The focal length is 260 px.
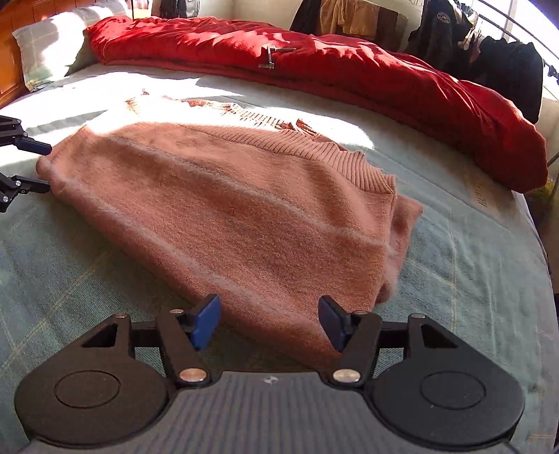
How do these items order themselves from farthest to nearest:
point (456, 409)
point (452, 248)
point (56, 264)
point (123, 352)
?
point (452, 248) → point (56, 264) → point (123, 352) → point (456, 409)

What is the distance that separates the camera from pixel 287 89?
1.754 ft

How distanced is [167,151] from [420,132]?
53.1 centimetres

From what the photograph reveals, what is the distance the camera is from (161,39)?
631 millimetres

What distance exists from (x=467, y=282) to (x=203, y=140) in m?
0.37

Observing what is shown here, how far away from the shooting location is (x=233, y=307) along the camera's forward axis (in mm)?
172

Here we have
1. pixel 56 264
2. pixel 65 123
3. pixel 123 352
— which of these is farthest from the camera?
pixel 65 123

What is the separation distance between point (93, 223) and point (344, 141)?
0.36 metres

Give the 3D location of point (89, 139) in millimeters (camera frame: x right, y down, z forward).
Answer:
(-267, -148, 295)

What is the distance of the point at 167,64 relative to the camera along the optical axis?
0.64m

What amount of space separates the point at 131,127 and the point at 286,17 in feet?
7.24

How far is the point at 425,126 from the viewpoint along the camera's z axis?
1.563ft

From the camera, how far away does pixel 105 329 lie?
2.97 inches

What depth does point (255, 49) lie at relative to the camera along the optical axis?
0.55 m

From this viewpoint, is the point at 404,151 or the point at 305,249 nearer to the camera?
the point at 305,249

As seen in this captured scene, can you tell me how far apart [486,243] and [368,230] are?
0.806ft

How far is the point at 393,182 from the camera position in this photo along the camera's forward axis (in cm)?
27.3

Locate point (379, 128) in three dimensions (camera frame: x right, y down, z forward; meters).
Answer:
(0.216, -0.220, 0.448)

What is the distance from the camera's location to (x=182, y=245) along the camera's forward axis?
200 mm

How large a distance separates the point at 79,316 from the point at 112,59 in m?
1.10

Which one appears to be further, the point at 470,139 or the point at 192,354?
the point at 470,139

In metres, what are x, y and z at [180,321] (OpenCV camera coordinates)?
(-0.036, 0.033, 0.098)

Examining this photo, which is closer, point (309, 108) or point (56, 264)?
point (56, 264)
